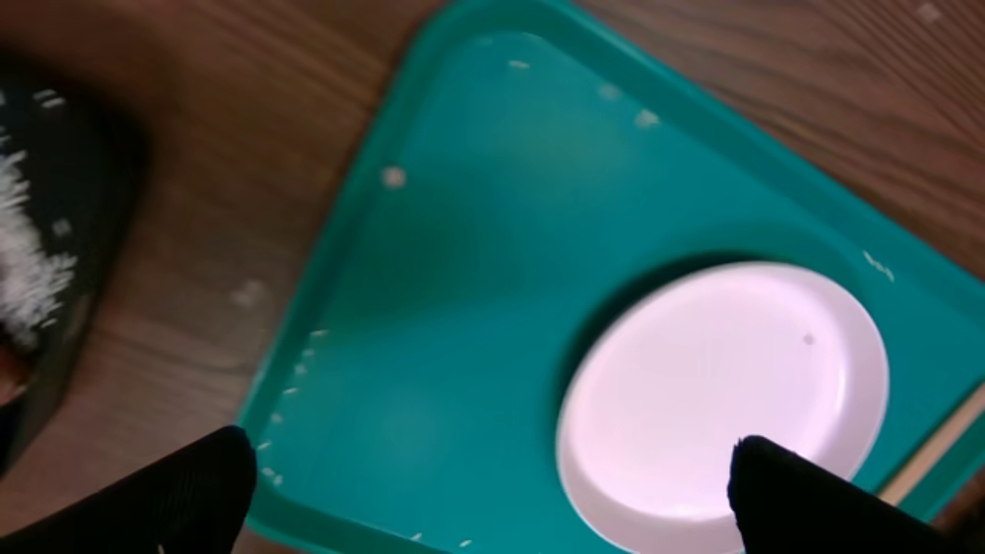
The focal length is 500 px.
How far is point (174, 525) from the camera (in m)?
0.07
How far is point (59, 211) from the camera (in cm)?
21.6
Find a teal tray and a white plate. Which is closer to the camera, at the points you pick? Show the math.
Teal tray: pixel (462, 277), depth ~ 24.8 cm
White plate: pixel (724, 400), depth ~ 28.8 cm
Comparison: 24.8 < 28.8
Closer to the camera: teal tray
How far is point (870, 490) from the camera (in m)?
0.33
